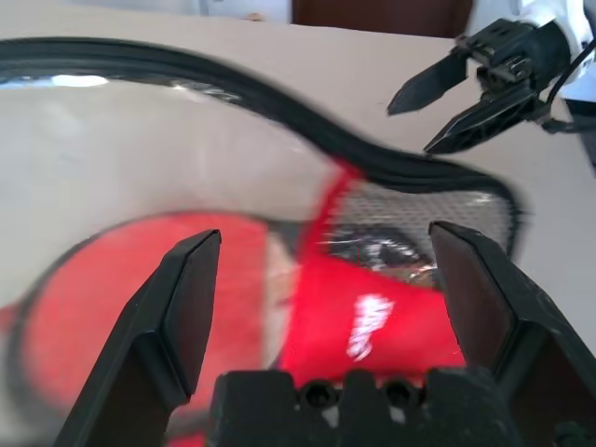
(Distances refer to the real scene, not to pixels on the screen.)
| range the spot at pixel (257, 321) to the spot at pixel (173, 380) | 15.7 cm |
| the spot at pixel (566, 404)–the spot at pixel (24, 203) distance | 38.6 cm |
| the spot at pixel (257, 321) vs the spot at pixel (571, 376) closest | the spot at pixel (571, 376) |
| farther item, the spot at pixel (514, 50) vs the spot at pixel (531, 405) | the spot at pixel (514, 50) |
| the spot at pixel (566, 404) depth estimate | 6.7 cm |
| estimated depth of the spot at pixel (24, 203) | 31.8 cm |
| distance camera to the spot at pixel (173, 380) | 8.2 cm |
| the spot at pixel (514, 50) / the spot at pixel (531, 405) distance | 25.1 cm |
